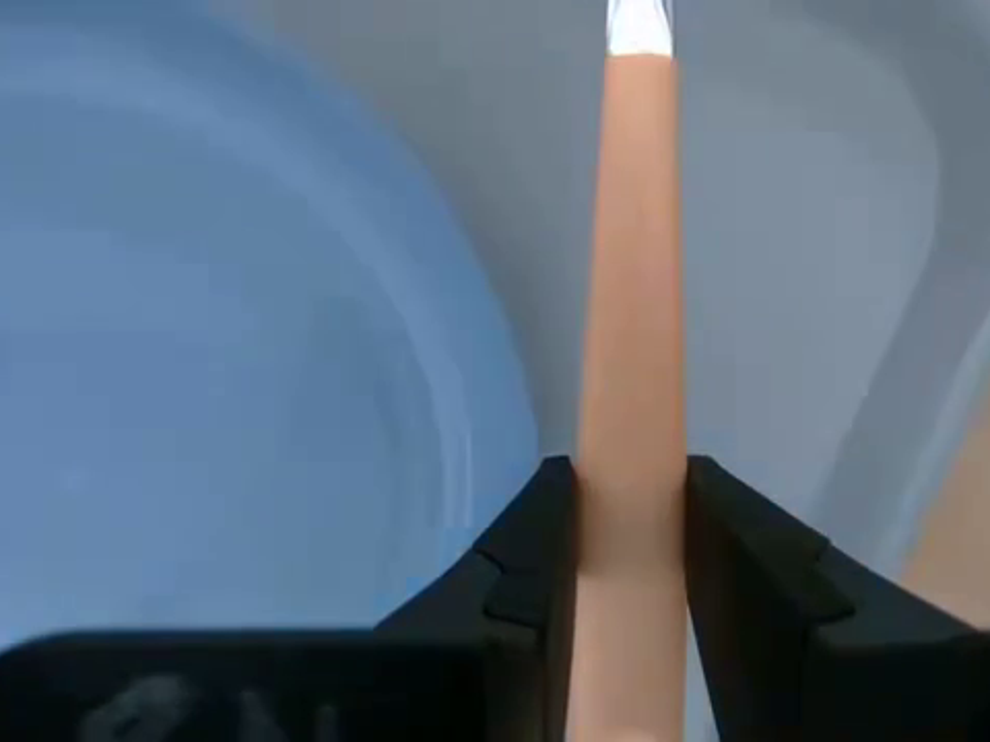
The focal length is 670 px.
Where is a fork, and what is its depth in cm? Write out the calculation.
Location: (634, 248)
Edge pixels: (582, 369), (683, 373)
Size in the image = sqrt((683 - 582)^2 + (373 - 369)^2) = 101 px
Physical size: about 1.5 cm
Distance = focal length * physical size / size in the image = 670 * 1.5 / 101 = 10.0 cm
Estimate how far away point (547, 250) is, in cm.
18.1
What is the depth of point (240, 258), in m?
0.173
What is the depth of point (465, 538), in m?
0.191
